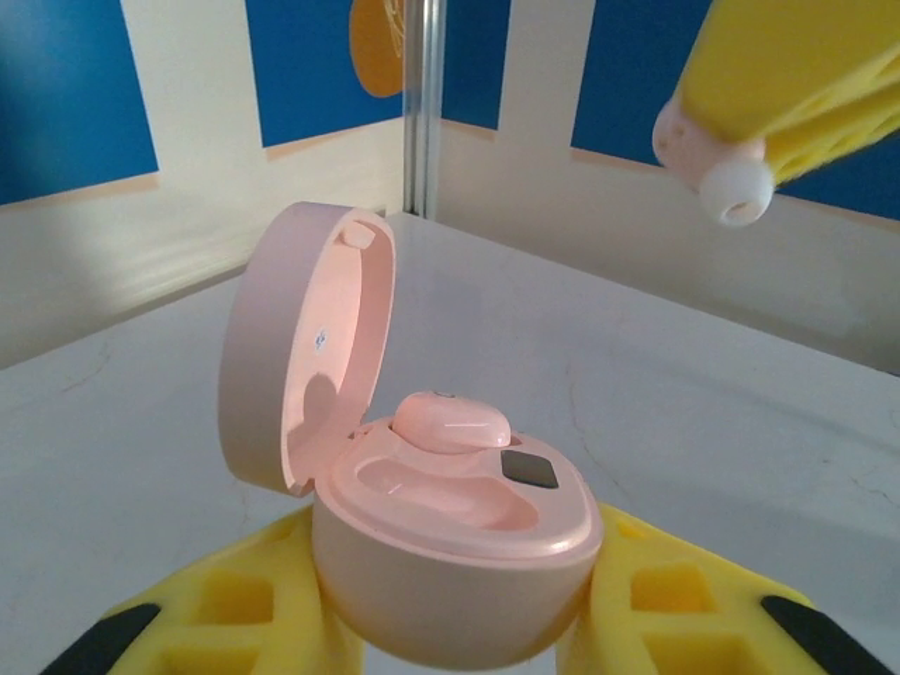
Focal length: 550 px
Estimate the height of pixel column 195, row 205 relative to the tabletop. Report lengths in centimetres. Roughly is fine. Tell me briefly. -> Pixel column 195, row 205 is 8 centimeters above the tabletop.
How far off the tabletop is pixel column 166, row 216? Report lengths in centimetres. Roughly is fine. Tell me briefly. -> Pixel column 166, row 216 is 8 centimeters above the tabletop.
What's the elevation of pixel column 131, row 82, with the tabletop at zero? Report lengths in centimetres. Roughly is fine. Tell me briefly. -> Measured up from the tabletop, pixel column 131, row 82 is at 21 centimeters.
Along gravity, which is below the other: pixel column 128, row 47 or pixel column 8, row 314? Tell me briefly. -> Of pixel column 128, row 47 and pixel column 8, row 314, pixel column 8, row 314 is lower.
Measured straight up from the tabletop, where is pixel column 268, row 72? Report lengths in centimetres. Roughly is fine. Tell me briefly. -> Relative to the tabletop, the height of pixel column 268, row 72 is 20 centimeters.
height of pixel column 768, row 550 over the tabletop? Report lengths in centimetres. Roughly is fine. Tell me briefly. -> Measured up from the tabletop, pixel column 768, row 550 is at 0 centimeters.
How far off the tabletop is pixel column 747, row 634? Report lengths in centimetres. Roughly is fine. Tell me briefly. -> Relative to the tabletop, the height of pixel column 747, row 634 is 25 centimeters.
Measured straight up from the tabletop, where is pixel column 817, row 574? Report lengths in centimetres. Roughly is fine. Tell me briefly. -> Measured up from the tabletop, pixel column 817, row 574 is at 0 centimeters.
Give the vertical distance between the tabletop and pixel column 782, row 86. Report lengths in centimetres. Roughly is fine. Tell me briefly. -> Relative to the tabletop, the height of pixel column 782, row 86 is 29 centimeters.
